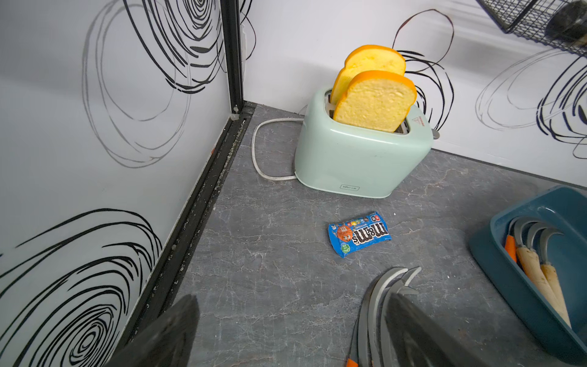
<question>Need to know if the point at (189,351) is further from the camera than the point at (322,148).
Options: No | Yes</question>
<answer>No</answer>
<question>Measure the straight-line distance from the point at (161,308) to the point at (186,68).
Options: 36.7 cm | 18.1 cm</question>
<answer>36.7 cm</answer>
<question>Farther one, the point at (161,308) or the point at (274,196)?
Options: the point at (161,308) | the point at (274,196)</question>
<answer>the point at (274,196)</answer>
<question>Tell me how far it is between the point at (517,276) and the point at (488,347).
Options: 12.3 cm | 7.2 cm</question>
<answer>12.3 cm</answer>
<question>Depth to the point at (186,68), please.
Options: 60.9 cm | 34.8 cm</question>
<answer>34.8 cm</answer>
